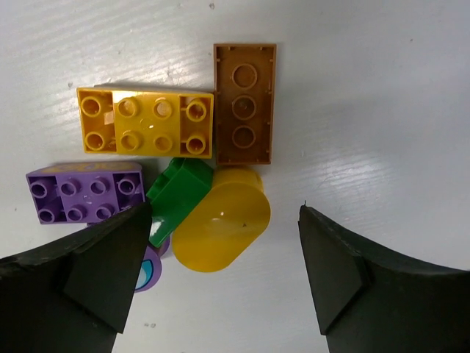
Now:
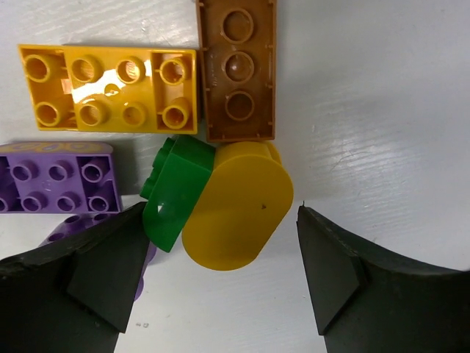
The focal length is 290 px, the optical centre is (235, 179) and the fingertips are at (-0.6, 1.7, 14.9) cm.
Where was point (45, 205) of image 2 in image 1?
[85, 215]
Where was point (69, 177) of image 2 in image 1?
[107, 191]
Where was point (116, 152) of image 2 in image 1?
[144, 170]
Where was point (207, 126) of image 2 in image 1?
[217, 152]
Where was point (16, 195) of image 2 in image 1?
[60, 208]
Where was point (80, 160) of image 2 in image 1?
[115, 177]
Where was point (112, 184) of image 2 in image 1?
[142, 196]
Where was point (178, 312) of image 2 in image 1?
[183, 312]
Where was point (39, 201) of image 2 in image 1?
[81, 212]
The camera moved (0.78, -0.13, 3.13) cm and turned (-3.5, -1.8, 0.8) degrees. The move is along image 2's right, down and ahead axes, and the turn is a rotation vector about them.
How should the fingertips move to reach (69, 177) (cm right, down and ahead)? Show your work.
Match in image 1: (107, 191)
Lens distortion: small
Corrected for the turn = (107, 191) rotated by (3.5, 1.8, -0.8) degrees = (118, 175)
Parallax in x = 118 − 69 = 49 px
Pixels from centre = 118 − 235 = -117 px
Depth = (focal length × move right − pixels from centre × move ahead) / parallax = (290 × 0.78 − (-117) × 3.13) / 49 = (226.2 − (-366.21)) / 49 = 592.41 / 49 = 12.1 cm
Right of the camera = (x − centre x) × depth / focal length = (69 − 235) × 12.1 / 290 = -6.9 cm
Down from the camera = (y − centre y) × depth / focal length = (177 − 179) × 12.1 / 290 = -0.1 cm
From the fingertips = (right, down, depth) − fingertips = (-6.9, -0.1, 12.1) − (-0.6, 1.7, 14.9) = (-6.3, -1.8, -2.8) cm
If I closed now, would that point be between the fingertips? no
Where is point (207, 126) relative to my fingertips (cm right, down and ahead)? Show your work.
Match in image 1: (217, 152)
Lens distortion: small
Corrected for the turn = (217, 152) rotated by (3.5, 1.8, -0.8) degrees = (226, 134)
Parallax in x = 226 − 207 = 19 px
Pixels from centre = 226 − 235 = -9 px
Depth = (focal length × move right − pixels from centre × move ahead) / parallax = (290 × 0.78 − (-9) × 3.13) / 19 = (226.2 − (-28.17)) / 19 = 254.37 / 19 = 13.4 cm
Right of the camera = (x − centre x) × depth / focal length = (207 − 235) × 13.4 / 290 = -1.3 cm
Down from the camera = (y − centre y) × depth / focal length = (126 − 179) × 13.4 / 290 = -2.4 cm
From the fingertips = (right, down, depth) − fingertips = (-1.3, -2.4, 13.4) − (-0.6, 1.7, 14.9) = (-0.7, -4.1, -1.5) cm
If I closed now, would that point be between the fingertips? no
